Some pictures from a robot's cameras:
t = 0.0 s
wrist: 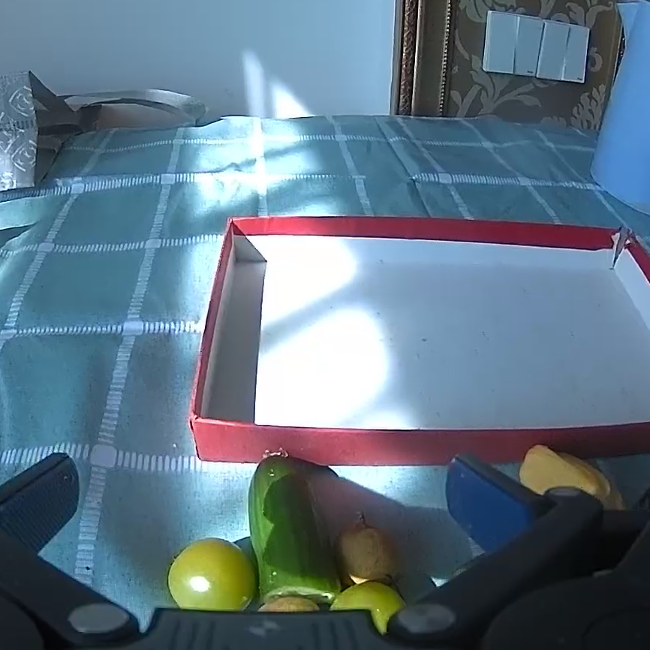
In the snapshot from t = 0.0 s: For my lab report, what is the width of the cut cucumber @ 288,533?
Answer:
3.2 centimetres or so.
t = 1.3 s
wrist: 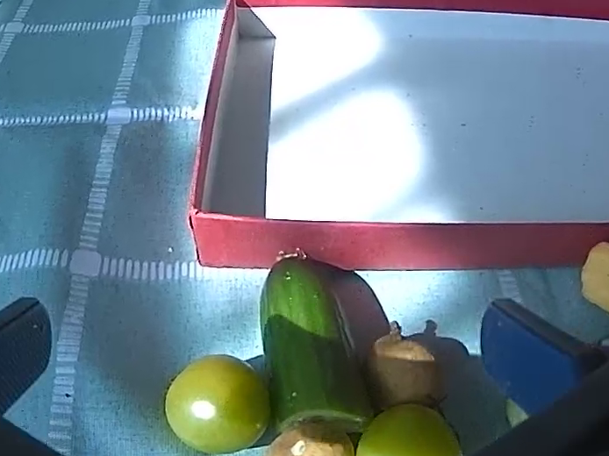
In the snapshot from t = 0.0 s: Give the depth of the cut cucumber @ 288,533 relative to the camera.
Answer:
Roughly 21.3 centimetres.
